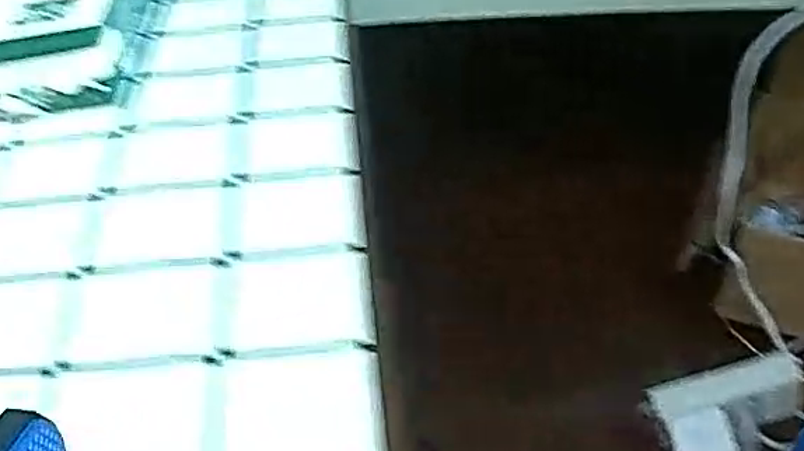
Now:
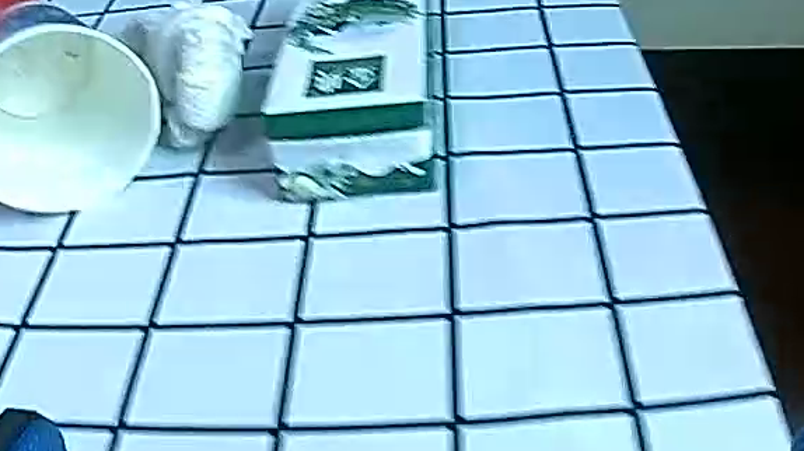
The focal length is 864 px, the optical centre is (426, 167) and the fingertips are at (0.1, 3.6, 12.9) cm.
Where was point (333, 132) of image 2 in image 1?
[28, 55]
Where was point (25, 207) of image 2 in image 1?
out of view
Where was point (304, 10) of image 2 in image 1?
out of view
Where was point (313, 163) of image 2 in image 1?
[18, 84]
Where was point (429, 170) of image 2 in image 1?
[113, 87]
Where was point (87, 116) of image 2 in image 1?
out of view
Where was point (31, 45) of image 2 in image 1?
out of view
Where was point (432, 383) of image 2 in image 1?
[70, 244]
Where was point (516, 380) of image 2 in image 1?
[136, 240]
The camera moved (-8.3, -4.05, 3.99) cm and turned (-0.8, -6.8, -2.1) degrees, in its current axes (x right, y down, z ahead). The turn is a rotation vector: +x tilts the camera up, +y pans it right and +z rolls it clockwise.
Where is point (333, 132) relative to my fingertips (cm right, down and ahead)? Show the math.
Match in image 1: (28, 55)
Lens distortion: too large to triangulate
Estimated depth ~ 27.7 cm
Right of the camera = (x - centre x) * depth / focal length = (333 - 426) * 27.7 / 864 = -3.0 cm
Down from the camera = (y - centre y) * depth / focal length = (132 - 167) * 27.7 / 864 = -1.1 cm
Offset = (right, down, depth) - fingertips = (-3.0, -1.1, 27.7) - (0.1, 3.6, 12.9) = (-3.1, -4.7, 14.8) cm
Is that point where the fingertips would close? no
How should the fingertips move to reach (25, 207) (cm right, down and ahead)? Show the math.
Match in image 1: out of view, so can't triangulate
Estimated depth ~ 29.1 cm
Right of the camera ~ -14.6 cm
Down from the camera ~ 1.5 cm
Offset = (right, down, depth) - fingertips = (-14.6, 1.5, 29.1) - (0.1, 3.6, 12.9) = (-14.7, -2.1, 16.2) cm
Is that point where the fingertips would close? no
